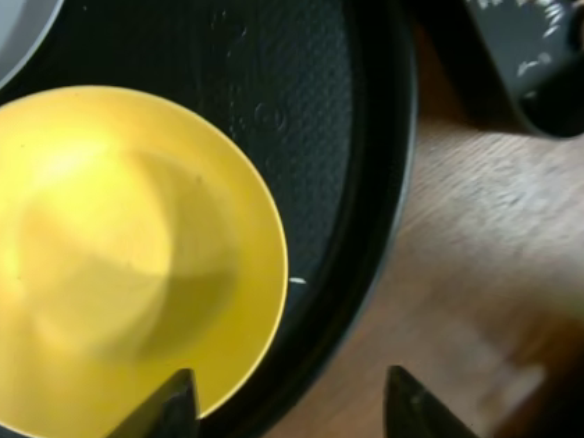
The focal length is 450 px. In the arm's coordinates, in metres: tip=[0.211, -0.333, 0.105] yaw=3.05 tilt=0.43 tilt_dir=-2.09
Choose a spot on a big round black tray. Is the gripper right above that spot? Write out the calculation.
Big round black tray: at (321, 106)
Going straight down, the gripper lands at: (253, 305)
Gap right in the picture ≈ 0.034 m
Gap up in the picture ≈ 0.082 m
Picture right, in the arm's axes = (cos(yaw), sin(yaw)) = (cos(3.05), sin(3.05)) = (-0.996, 0.091)
Picture up, in the arm's axes = (-sin(yaw), cos(yaw)) = (-0.091, -0.996)
Move = gap right × picture right + gap up × picture up = 0.034 × (-0.996, 0.091) + 0.082 × (-0.091, -0.996) = (-0.041, -0.079) m
Goal = tip + move = (0.211, -0.333) + (-0.041, -0.079) = (0.170, -0.412) m
Length of the move = √((-0.041)² + (-0.079)²) = 0.089 m
Lined up (within 0.02 m)? 0.089 ≥ 0.02, so no
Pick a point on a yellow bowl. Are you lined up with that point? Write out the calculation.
Yellow bowl: at (86, 259)
Going straight down, the gripper lands at: (253, 305)
Gap right in the picture ≈ -0.067 m
Gap up in the picture ≈ 0.015 m
Picture right, in the arm's axes = (cos(yaw), sin(yaw)) = (cos(3.05), sin(3.05)) = (-0.996, 0.091)
Picture up, in the arm's axes = (-sin(yaw), cos(yaw)) = (-0.091, -0.996)
Move = gap right × picture right + gap up × picture up = -0.067 × (-0.996, 0.091) + 0.015 × (-0.091, -0.996) = (0.065, -0.021) m
Goal = tip + move = (0.211, -0.333) + (0.065, -0.021) = (0.276, -0.354) m
Length of the move = √(0.065² + (-0.021)²) = 0.068 m
Lined up (within 0.02 m)? 0.068 ≥ 0.02, so no
